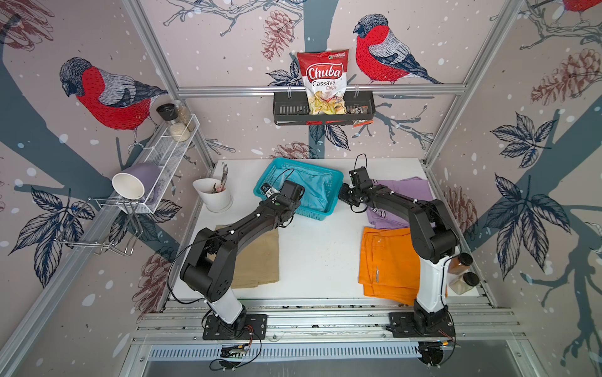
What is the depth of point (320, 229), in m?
0.980
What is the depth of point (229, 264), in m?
0.464
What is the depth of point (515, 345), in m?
0.716
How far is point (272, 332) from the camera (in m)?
0.741
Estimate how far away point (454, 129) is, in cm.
105.9
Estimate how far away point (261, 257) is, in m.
0.893
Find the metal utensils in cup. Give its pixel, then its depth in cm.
(221, 187), 102.0 cm
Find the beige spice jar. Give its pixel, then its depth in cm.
(466, 283), 75.0 cm
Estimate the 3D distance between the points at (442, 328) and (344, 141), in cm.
86.6
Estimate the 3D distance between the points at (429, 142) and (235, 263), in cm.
114.4
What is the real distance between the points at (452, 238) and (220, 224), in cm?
85.2
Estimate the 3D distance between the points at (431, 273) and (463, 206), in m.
0.577
